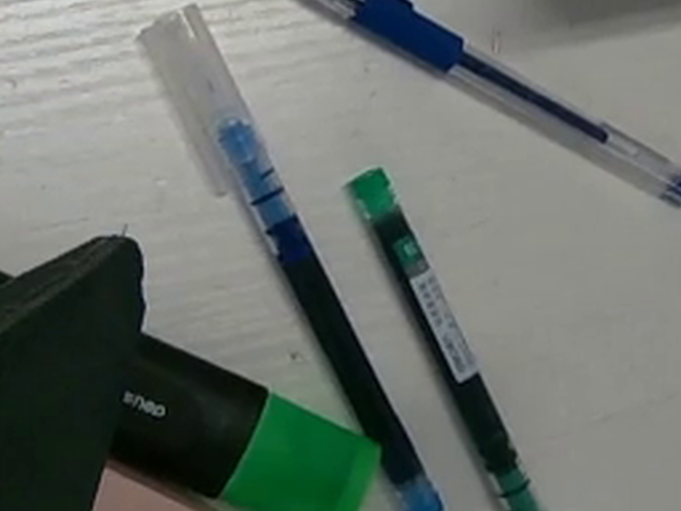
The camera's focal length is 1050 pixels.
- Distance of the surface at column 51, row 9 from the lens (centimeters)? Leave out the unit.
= 24.8
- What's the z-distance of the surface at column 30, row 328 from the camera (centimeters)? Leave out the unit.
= 12.0
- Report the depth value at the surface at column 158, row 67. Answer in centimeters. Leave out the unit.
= 25.5
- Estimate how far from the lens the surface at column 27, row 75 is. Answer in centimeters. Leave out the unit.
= 24.7
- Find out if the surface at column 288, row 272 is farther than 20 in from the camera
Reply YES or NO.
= NO.
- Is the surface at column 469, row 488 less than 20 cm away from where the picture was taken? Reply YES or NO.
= NO.
